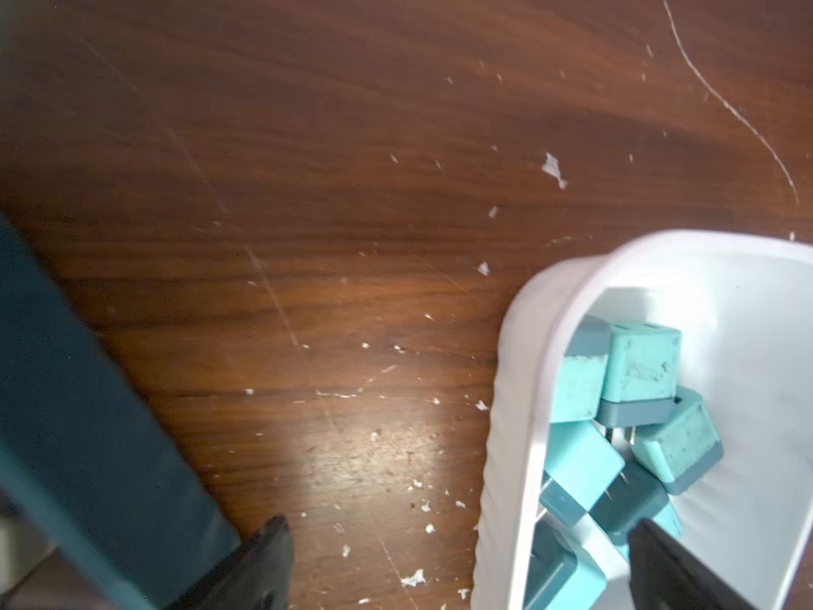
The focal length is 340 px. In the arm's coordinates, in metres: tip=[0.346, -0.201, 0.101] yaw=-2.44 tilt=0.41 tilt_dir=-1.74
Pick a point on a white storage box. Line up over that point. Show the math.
White storage box: pixel (768, 303)
Going straight down, the gripper lands at: (405, 391)
Error right in the picture ~ 0.176 m
Error up in the picture ~ 0.039 m
Picture right, in the arm's axes = (cos(yaw), sin(yaw)) = (cos(-2.44), sin(-2.44)) = (-0.764, -0.645)
Picture up, in the arm's axes = (-sin(yaw), cos(yaw)) = (0.645, -0.764)
Move = error right * picture right + error up * picture up = 0.176 * (-0.764, -0.645) + 0.039 * (0.645, -0.764) = (-0.109, -0.143) m
Goal = tip + move = (0.346, -0.201) + (-0.109, -0.143) = (0.237, -0.344) m
Distance to move = sqrt((-0.109)**2 + (-0.143)**2) = 0.180 m
Lined up before the move (within 0.02 m)? 0.180 >= 0.02, so no
